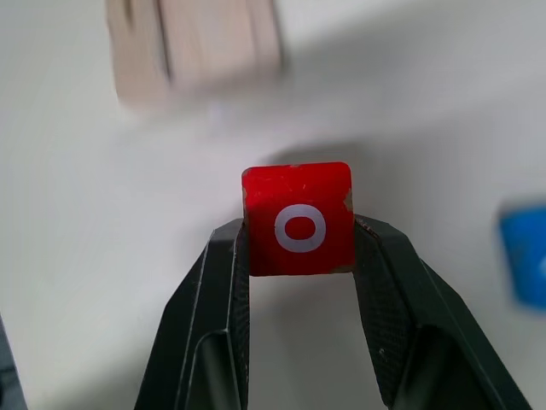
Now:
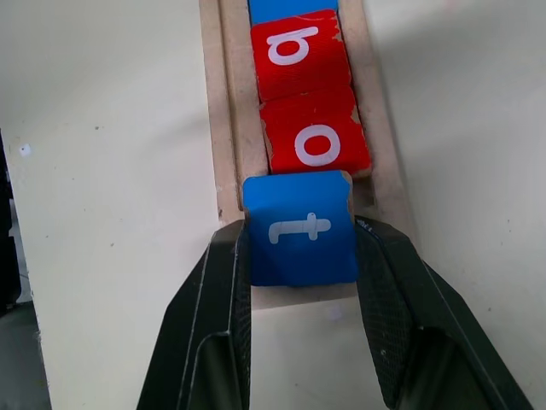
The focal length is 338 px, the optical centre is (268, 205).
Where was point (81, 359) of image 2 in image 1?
out of view
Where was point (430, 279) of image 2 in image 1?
on the gripper
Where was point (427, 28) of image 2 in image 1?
out of view
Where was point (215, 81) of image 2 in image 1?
out of view
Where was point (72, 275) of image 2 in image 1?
out of view
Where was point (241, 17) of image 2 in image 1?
out of view
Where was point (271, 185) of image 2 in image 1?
moved
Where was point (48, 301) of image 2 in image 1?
out of view
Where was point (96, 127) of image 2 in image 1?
out of view
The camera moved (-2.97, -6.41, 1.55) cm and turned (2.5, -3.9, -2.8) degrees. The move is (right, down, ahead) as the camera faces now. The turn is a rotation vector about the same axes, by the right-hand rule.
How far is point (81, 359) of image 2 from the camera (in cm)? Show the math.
Match in image 1: out of view, so can't triangulate
Estimated depth ≈ 13.1 cm
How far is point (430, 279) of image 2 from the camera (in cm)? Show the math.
Match in image 1: it moves with the camera, so can't triangulate
Estimated depth ≈ 6.6 cm
